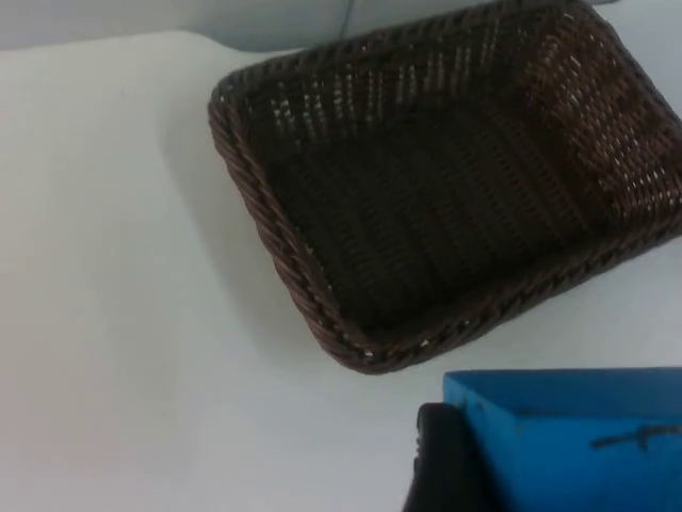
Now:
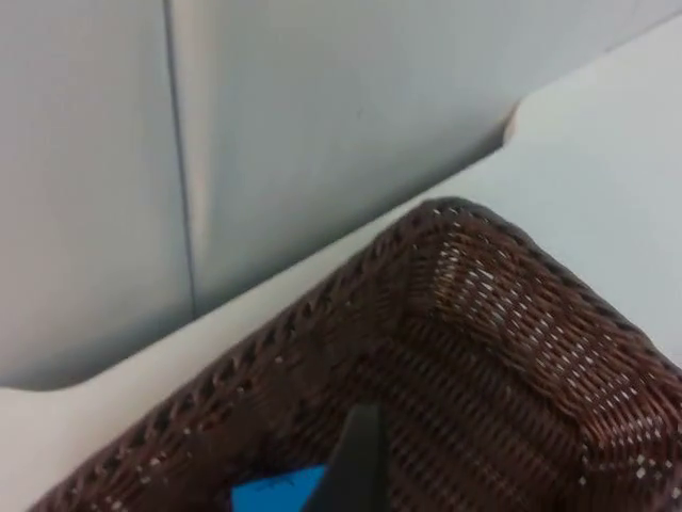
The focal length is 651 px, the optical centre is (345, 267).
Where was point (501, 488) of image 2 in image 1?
[538, 213]
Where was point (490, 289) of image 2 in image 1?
[576, 76]
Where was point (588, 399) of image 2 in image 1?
[626, 177]
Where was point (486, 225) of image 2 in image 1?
[588, 19]
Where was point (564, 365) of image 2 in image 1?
[615, 146]
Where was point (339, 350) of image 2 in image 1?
[448, 79]
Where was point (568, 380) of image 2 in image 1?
[615, 159]
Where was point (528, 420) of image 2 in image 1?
[572, 181]
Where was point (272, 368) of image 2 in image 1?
[403, 56]
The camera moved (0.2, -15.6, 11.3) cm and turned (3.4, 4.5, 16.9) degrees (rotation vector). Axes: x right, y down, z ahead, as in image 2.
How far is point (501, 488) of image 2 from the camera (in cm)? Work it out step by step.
In image 1: (538, 213)
Lens distortion: small
Without the rotation = (538, 213) rotated by (-3.4, -4.5, -16.9) degrees = (466, 207)
Disparity in y = 207 - 488 = -281 px
Pixels from centre = 207 - 267 = -60 px
Depth = (focal length * move down - pixels from centre * move ahead) / disparity = (651 * (-15.6) - (-60) * 11.3) / (-281) = (-10155.6 - (-678)) / (-281) = -9477.6 / (-281) = 33.7 cm
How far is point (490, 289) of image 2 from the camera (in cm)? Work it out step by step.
In image 1: (576, 76)
Lens distortion: small
Without the rotation = (576, 76) rotated by (-3.4, -4.5, -16.9) degrees = (460, 71)
Disparity in y = 71 - 289 = -218 px
Pixels from centre = 71 - 267 = -196 px
Depth = (focal length * move down - pixels from centre * move ahead) / disparity = (651 * (-15.6) - (-196) * 11.3) / (-218) = (-10155.6 - (-2214.8)) / (-218) = -7940.8 / (-218) = 36.4 cm
